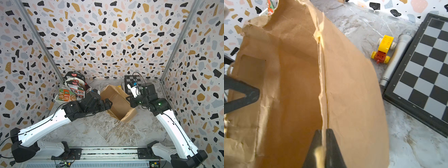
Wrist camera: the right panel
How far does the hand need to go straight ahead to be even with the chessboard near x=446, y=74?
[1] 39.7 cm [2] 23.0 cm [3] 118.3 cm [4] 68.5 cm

2

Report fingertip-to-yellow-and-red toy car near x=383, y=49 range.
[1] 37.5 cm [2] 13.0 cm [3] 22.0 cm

1

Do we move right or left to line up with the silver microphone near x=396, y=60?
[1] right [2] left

1

